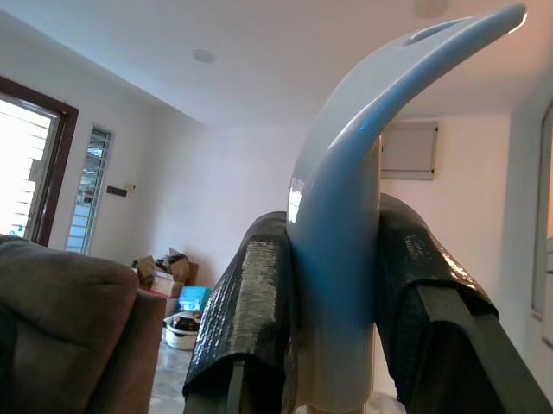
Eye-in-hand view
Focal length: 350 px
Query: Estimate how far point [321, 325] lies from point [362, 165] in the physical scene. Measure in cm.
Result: I get 3.8cm.
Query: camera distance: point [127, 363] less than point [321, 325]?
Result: No.
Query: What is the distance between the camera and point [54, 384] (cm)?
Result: Point [54, 384] sits about 82.7cm away.
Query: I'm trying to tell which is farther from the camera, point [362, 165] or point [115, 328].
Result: It's point [115, 328].
